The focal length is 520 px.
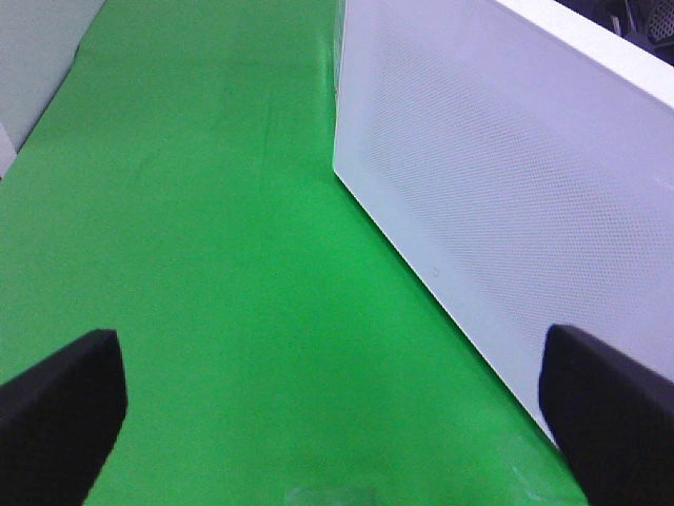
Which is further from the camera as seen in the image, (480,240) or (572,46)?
(480,240)

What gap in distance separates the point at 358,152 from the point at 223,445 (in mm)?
275

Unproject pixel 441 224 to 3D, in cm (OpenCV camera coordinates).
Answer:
(8.2, -0.5, 40.0)

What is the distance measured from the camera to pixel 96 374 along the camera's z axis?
106 millimetres

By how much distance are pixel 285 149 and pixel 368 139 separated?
0.148 metres

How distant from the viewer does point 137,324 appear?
0.424 m

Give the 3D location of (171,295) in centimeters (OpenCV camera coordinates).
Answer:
(-14.0, 5.6, 44.5)

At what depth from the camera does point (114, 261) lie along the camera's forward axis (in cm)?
46.6

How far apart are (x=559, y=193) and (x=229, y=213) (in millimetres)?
321

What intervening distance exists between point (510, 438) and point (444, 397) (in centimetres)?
5.2

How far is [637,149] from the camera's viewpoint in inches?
9.35

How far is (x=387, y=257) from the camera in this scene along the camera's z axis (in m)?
0.485

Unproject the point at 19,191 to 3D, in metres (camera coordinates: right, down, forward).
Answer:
(-0.312, -0.038, 0.519)

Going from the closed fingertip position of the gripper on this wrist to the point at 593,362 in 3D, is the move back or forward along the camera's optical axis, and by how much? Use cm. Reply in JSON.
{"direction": "back", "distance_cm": 2.0}

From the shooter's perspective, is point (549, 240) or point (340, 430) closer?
point (549, 240)

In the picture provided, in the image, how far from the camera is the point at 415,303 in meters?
0.452

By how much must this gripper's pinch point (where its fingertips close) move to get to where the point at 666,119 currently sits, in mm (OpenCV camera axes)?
(139, -78, 100)

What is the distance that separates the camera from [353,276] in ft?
1.535

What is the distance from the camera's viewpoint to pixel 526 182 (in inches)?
12.10

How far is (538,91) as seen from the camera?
0.277m

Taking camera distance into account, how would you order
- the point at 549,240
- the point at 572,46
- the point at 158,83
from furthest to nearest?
the point at 158,83, the point at 549,240, the point at 572,46

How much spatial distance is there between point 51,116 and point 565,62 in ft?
1.841

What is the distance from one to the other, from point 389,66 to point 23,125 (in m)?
0.422

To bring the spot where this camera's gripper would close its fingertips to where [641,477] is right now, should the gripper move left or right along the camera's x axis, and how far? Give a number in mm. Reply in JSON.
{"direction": "right", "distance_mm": 51}

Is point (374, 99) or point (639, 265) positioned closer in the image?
point (639, 265)

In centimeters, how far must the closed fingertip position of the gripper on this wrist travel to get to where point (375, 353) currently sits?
30.5

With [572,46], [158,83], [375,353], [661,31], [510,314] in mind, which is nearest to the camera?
[572,46]
